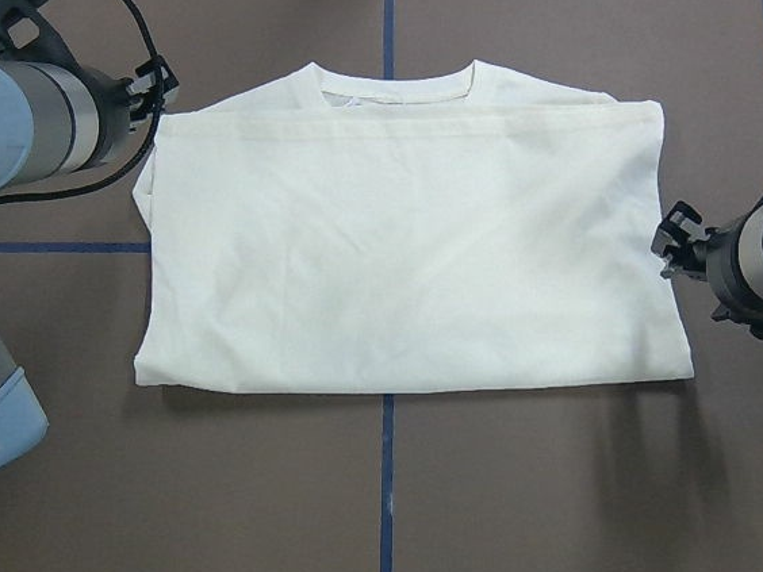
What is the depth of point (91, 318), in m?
0.869
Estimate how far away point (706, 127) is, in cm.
95.1
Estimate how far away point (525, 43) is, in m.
0.985
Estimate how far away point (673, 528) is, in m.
0.813
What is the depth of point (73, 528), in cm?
80.2
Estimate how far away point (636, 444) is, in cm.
83.1
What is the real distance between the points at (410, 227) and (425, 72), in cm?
18.8
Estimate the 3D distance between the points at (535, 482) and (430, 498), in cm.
9.2
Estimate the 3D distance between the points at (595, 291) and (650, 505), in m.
0.197
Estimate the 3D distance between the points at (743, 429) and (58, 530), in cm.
60.2
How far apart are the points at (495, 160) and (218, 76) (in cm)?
30.0
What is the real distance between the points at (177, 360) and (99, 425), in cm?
9.6
